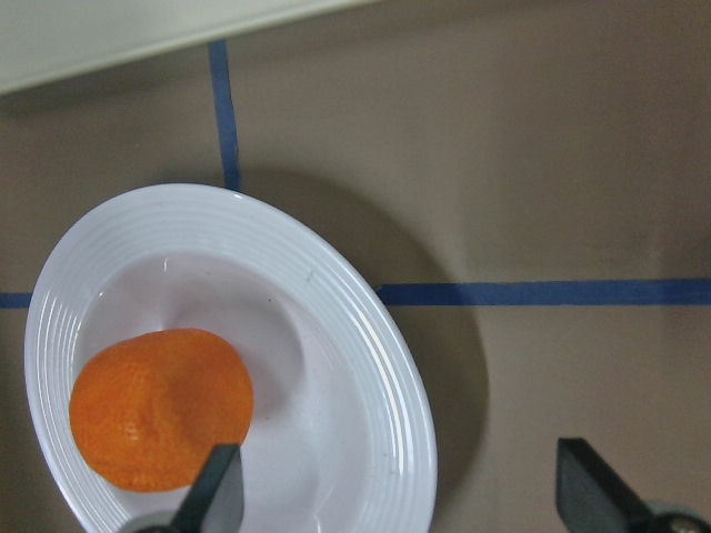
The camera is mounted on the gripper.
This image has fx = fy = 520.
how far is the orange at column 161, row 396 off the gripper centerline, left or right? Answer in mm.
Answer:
88 millimeters left
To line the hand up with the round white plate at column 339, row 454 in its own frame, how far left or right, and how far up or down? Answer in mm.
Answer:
21 millimeters left; 38 millimeters down
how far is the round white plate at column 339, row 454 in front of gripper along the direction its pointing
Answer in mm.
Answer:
around 76 millimeters
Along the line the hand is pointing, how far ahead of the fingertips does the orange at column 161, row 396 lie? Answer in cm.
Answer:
around 4.1 centimeters
